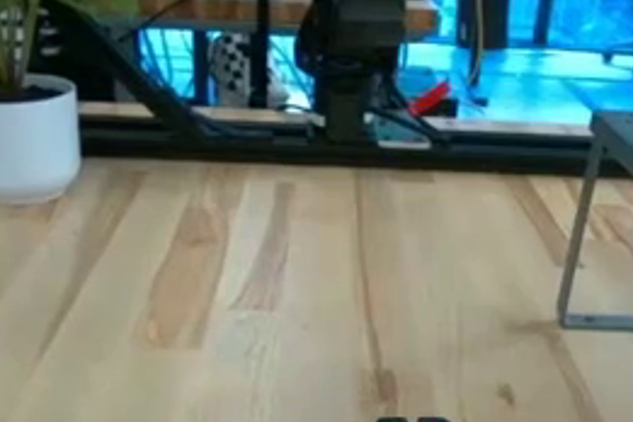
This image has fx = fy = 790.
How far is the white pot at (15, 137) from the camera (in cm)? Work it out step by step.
Physical size ≈ 7.8 cm
Edges: (11, 103), (15, 203)
Size in pixels = √((15 - 11)² + (203 - 103)²) = 100 px
Depth = focal length · physical size / size in pixels = 790 · 7.8 / 100 = 61.6 cm
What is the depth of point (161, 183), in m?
0.689
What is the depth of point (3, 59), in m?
0.596
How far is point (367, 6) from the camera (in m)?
0.665
